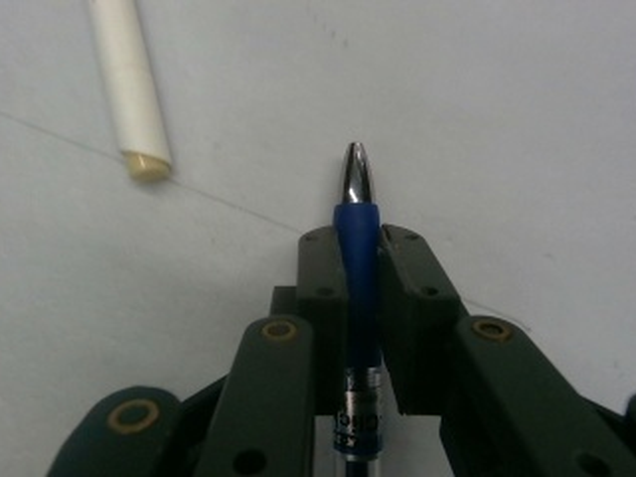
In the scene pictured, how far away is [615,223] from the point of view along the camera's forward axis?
0.114 m

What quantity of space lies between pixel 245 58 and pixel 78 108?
5.0cm

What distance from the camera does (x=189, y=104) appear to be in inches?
4.81

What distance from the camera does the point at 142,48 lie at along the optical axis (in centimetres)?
11.7

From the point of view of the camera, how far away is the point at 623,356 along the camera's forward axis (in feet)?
0.364

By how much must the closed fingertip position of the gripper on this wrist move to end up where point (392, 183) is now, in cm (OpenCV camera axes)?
(1.1, -2.3, 0.5)

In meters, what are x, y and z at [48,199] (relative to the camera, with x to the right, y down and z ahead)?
(-0.076, -0.011, 0.121)

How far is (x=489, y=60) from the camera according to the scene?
0.393 ft

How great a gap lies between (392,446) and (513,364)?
0.047m

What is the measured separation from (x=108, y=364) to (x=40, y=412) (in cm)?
2.2

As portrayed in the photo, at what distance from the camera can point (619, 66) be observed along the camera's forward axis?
11.8 centimetres

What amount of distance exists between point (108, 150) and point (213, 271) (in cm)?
4.6

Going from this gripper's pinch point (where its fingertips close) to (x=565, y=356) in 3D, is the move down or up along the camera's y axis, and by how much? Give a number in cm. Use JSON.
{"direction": "down", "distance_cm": 2.2}

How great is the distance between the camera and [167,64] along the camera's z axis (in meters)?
0.124

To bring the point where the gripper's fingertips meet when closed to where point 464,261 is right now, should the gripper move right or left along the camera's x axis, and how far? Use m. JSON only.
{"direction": "right", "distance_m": 0.030}

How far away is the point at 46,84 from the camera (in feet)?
0.411

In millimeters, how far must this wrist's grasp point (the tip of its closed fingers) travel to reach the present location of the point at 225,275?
34

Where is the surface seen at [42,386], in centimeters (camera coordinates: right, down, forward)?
(-7.4, 4.0, 11.5)

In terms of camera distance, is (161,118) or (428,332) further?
(161,118)

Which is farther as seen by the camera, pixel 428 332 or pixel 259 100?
pixel 259 100

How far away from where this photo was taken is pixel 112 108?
0.114 meters

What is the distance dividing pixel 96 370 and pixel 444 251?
98 mm

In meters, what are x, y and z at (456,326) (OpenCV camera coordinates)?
(0.023, 0.015, 0.072)

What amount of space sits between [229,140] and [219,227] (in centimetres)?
2.5
